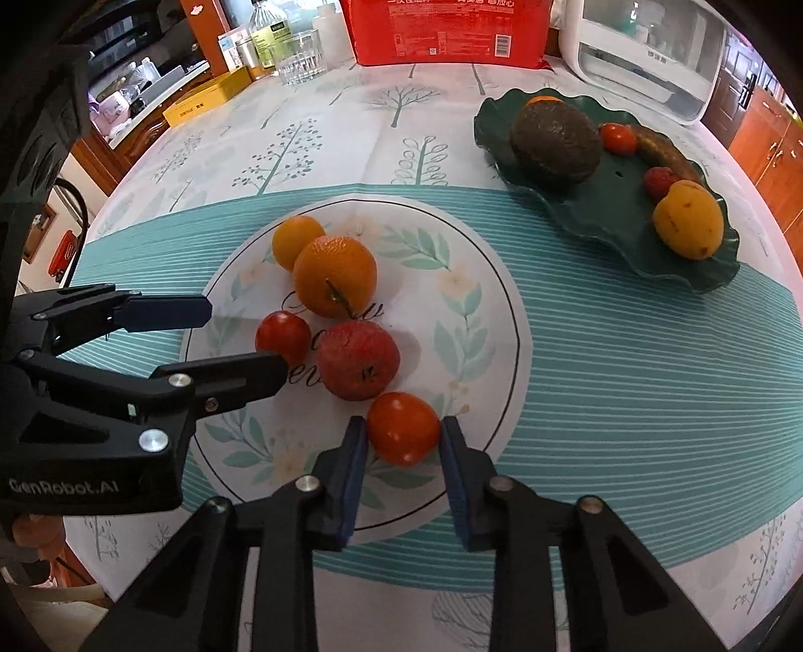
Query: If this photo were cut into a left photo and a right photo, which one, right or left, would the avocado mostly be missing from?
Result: Left.
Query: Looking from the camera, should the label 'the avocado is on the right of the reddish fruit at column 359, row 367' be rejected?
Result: No.
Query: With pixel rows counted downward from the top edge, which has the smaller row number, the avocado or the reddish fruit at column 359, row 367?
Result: The avocado.
